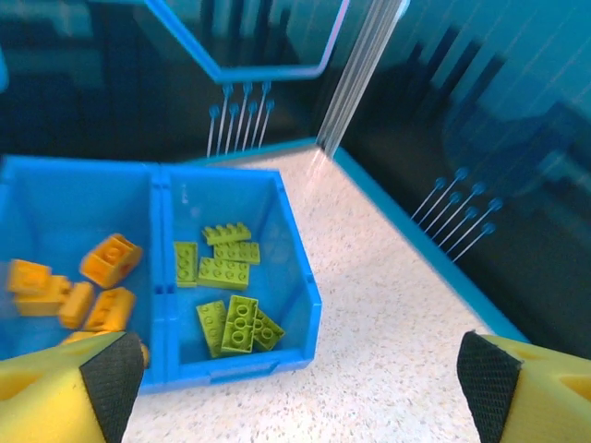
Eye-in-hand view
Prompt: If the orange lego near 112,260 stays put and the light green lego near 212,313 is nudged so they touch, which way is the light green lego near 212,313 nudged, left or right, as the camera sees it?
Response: left

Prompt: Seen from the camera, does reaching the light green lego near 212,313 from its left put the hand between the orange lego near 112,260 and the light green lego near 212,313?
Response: yes

